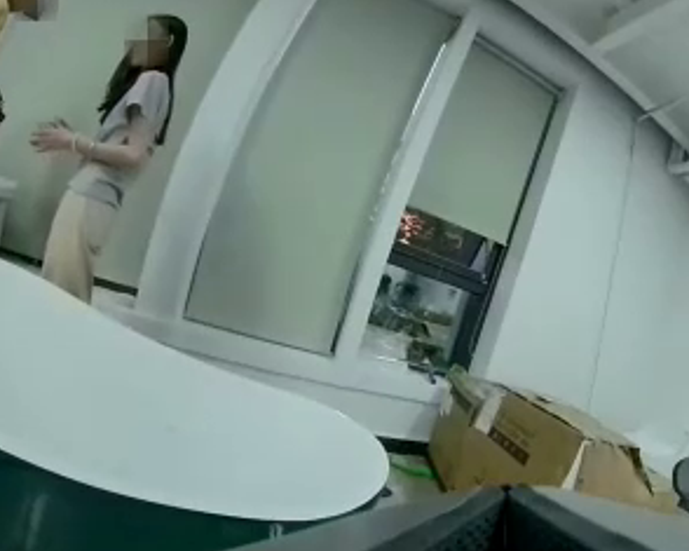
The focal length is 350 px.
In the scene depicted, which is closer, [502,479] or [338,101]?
[502,479]

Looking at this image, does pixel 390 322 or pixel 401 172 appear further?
pixel 390 322

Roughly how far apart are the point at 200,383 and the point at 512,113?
7.369 ft

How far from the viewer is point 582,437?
2.547ft

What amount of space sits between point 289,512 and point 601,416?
2.495 meters

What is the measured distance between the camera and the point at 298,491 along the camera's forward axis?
855 millimetres

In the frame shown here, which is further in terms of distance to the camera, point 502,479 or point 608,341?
point 608,341

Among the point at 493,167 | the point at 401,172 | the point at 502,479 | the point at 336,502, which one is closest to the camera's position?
the point at 336,502

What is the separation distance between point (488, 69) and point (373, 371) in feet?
6.623

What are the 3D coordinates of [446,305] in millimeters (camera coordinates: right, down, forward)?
(635, 193, 2210)

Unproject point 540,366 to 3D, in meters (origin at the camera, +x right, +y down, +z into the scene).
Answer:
(1.208, 0.590, 1.960)

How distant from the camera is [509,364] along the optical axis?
6.393ft

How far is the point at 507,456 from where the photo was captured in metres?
1.024

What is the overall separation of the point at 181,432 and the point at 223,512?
57.6cm

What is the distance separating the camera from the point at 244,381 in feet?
3.567

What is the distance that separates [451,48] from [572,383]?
2.319 m

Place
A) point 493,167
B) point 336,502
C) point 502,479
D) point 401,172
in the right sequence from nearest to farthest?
point 336,502
point 502,479
point 401,172
point 493,167

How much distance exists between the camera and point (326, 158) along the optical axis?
1.970 m

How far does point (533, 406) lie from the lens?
40.39 inches

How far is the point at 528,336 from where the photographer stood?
195.1 cm

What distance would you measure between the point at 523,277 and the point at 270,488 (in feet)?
5.679

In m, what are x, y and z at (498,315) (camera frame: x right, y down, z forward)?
(0.918, 0.241, 2.020)

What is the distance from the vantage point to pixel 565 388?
1.973m
